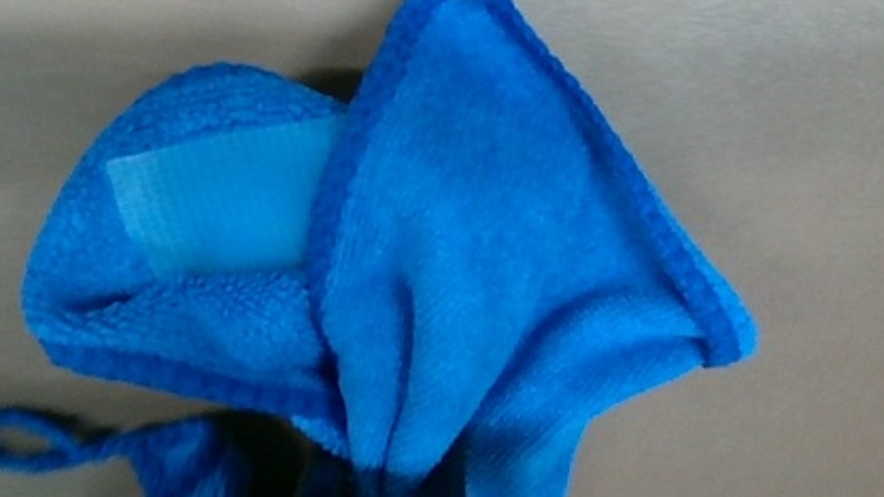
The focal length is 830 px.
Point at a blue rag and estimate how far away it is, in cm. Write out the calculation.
Location: (406, 270)
Opposite edges: (187, 72), (563, 494)
Size in the image = √((563 - 187)² + (494 - 72)²) = 565 px
True size ≈ 10.5 cm
Distance from the camera = focal length · true size / size in the image = 830 · 10.5 / 565 = 15.4 cm
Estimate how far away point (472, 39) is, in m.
0.15
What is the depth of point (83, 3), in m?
0.15
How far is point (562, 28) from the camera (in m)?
0.17
